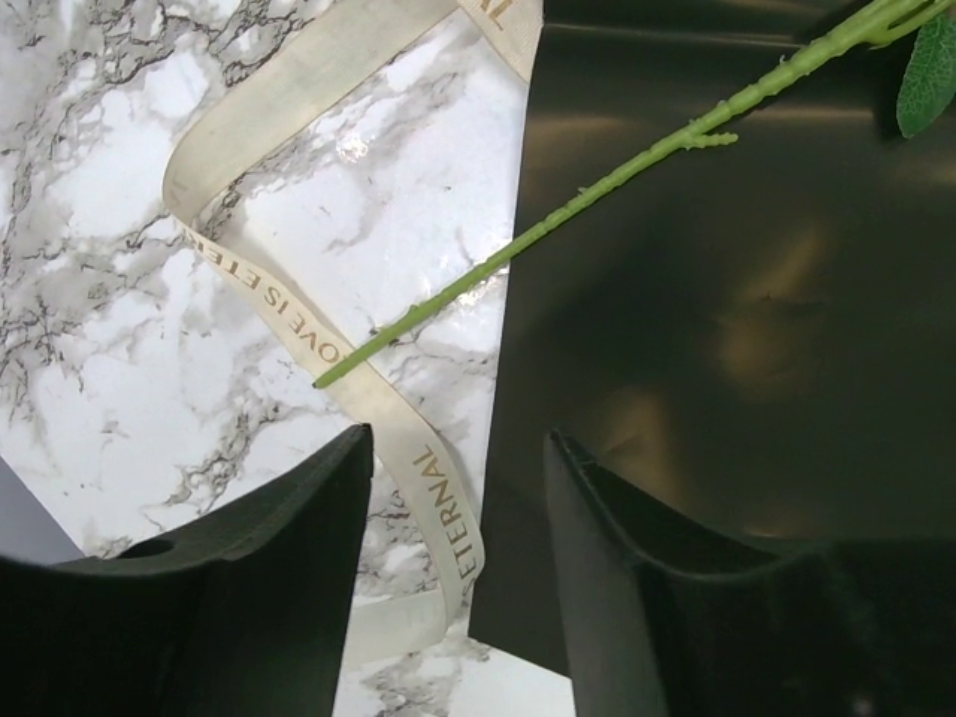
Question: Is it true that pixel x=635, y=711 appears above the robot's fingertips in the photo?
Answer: no

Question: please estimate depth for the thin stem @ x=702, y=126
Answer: about 18 cm

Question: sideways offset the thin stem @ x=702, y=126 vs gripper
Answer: 7 cm to the right

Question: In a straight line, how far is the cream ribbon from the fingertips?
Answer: about 16 cm

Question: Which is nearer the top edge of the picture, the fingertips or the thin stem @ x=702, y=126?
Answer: the thin stem @ x=702, y=126

